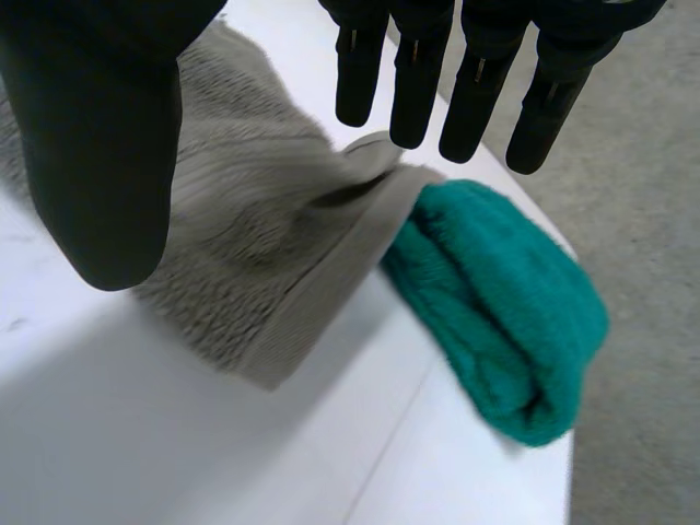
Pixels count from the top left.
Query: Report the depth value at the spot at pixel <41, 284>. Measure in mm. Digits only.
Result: 152
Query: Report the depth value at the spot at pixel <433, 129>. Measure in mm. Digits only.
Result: 512
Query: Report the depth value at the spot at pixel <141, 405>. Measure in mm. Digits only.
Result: 152
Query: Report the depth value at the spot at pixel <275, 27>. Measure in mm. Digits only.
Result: 387
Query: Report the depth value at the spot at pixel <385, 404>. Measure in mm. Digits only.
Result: 221
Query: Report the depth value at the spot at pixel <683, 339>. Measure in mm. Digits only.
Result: 597
